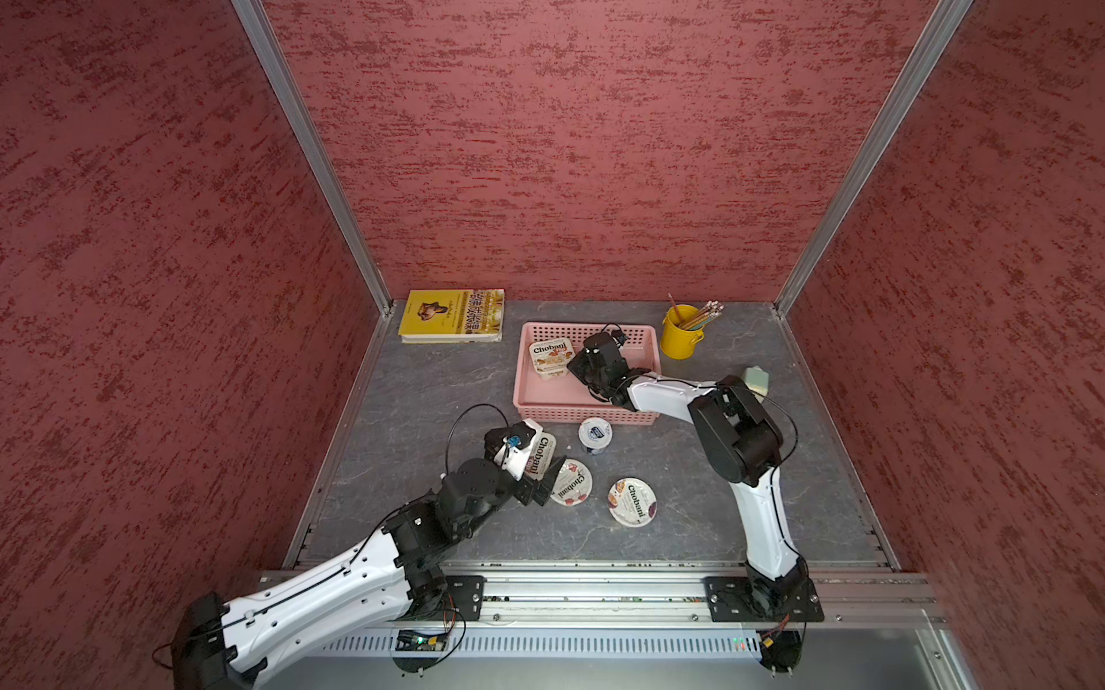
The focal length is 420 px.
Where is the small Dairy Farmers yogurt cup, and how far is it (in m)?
(595, 433), 0.904 m
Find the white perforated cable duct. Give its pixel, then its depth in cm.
(370, 643), 71.6 cm
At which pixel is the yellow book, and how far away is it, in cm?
(427, 316), 115.0 cm
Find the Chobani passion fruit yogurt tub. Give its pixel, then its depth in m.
(632, 501), 0.816 m
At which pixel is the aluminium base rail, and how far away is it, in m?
(499, 598), 0.767 m
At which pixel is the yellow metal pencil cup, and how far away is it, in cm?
(678, 342), 106.1 cm
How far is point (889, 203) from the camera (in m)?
0.869
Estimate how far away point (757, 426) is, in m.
0.587
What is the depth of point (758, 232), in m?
1.081
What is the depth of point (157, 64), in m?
0.569
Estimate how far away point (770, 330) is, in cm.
119.5
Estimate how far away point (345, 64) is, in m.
0.787
